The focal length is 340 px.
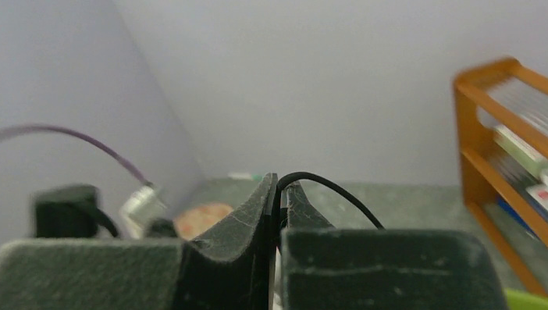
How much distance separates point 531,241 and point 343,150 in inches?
16.67

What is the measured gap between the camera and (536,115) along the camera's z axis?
1.411 ft

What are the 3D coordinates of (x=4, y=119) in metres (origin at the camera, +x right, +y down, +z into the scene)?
(-0.539, -0.073, 0.704)

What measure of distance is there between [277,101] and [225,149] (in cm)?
28.5

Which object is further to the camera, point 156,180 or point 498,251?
point 156,180

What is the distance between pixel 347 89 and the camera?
0.740 meters

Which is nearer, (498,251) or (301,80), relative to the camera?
(498,251)

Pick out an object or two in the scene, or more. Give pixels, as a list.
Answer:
- thin dark strap (332, 187)

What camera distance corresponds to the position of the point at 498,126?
577mm

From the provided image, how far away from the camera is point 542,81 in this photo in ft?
1.506

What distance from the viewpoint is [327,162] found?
89.2 centimetres

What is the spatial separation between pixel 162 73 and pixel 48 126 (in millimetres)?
328

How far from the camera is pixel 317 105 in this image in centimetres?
80.4

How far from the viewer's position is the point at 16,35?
0.721 metres

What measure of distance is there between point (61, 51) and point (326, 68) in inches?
23.97

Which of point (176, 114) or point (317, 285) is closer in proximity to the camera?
point (317, 285)

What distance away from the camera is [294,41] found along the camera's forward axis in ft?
2.408

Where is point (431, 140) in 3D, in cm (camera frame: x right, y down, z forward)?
(34.3, -3.2, 71.6)
